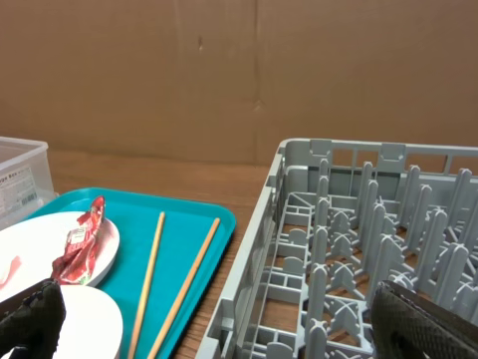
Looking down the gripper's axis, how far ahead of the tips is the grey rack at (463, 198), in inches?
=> In the pointing direction, the distance still to close between the jaws and the grey rack at (463, 198) is 11.0 inches.
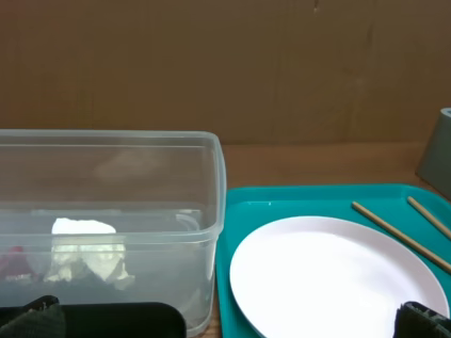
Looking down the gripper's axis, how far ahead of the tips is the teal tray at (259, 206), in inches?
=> In the pointing direction, the distance still to close between the jaws and the teal tray at (259, 206) is 12.5 inches.
